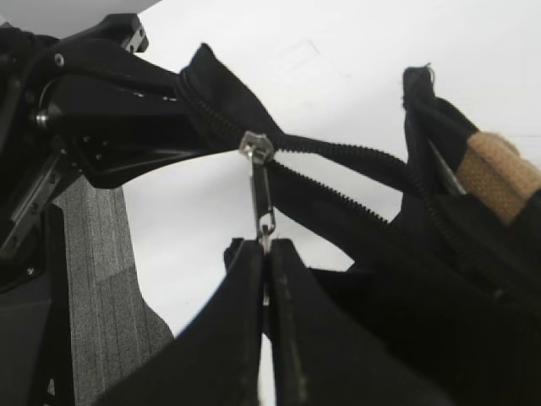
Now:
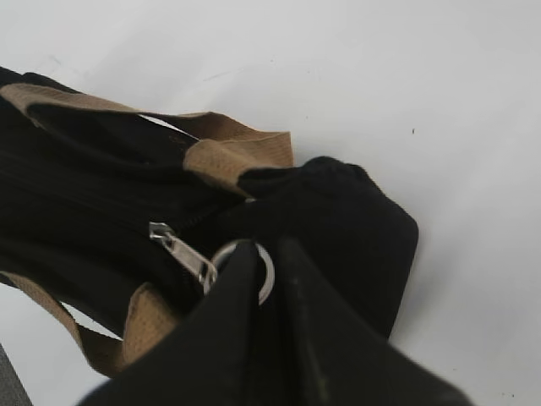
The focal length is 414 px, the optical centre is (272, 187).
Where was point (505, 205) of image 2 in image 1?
out of view
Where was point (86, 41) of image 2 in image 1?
[360, 39]
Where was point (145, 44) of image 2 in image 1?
[440, 65]
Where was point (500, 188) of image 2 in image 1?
out of view
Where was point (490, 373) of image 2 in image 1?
out of view
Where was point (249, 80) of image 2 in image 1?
out of view
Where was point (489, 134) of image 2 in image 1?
out of view
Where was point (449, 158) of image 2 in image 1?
out of view
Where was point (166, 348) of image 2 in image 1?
on the gripper
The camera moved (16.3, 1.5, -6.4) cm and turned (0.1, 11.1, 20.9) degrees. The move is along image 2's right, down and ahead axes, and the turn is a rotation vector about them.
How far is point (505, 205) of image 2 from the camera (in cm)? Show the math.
Match in image 1: out of view, so can't triangulate
Depth by eye: about 28.6 cm
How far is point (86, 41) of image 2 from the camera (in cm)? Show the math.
Match in image 1: (360, 39)
Lens distortion: small
Without the rotation = (360, 39) rotated by (-0.1, -11.1, -20.9) degrees = (223, 34)
Shift in x = 223 - 86 = 137 px
Pixels from centre = 223 - 272 = -49 px
Depth = (focal length * move right - pixels from centre * move ahead) / shift = (414 * 16.3 - (-49) * (-6.4)) / 137 = (6748.2 - 313.6) / 137 = 6434.6 / 137 = 47.0 cm
